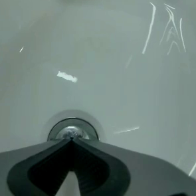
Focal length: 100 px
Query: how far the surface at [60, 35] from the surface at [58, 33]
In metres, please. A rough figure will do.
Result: 0.01 metres
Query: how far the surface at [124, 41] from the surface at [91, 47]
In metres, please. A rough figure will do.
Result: 0.11 metres
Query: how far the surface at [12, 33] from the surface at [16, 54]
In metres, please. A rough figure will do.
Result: 0.09 metres
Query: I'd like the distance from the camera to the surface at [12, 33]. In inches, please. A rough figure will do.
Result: 8 inches
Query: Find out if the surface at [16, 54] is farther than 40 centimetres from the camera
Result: nope
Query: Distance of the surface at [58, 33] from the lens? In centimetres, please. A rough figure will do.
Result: 26 centimetres
